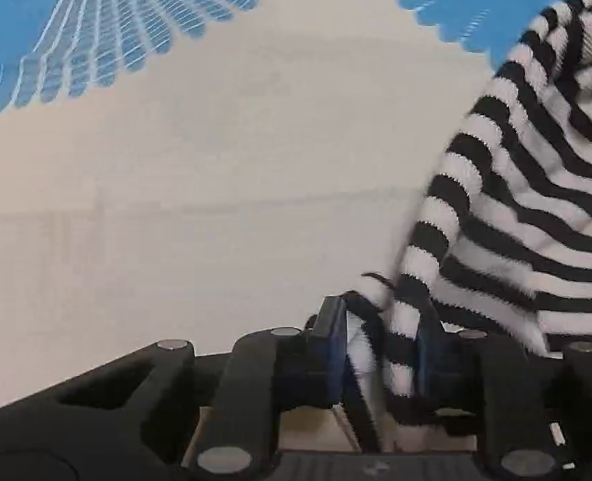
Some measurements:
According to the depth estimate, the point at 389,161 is 210 millimeters from the camera.
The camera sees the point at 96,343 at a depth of 182 millimeters.
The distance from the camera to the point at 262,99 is 222 millimeters.
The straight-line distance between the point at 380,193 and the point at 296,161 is 37 millimeters.
